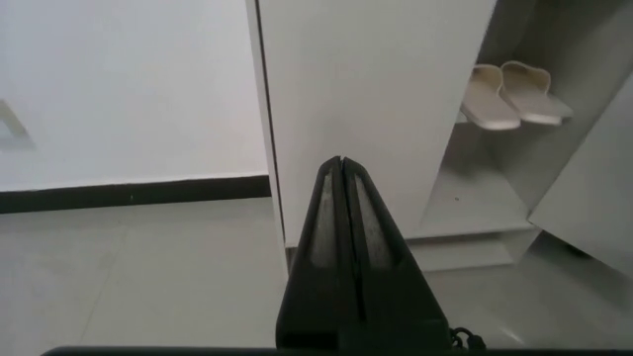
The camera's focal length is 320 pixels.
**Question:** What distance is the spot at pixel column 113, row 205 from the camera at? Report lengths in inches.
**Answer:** It's 31.5in away.

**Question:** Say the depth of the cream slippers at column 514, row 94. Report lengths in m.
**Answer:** Looks like 0.506m.

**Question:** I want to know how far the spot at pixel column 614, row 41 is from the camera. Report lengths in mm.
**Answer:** Approximately 434mm.

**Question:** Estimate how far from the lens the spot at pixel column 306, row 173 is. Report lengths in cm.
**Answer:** The spot at pixel column 306, row 173 sits about 43.2cm away.

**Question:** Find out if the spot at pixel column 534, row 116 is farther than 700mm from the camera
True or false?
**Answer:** false

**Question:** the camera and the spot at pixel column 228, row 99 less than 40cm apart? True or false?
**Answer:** false

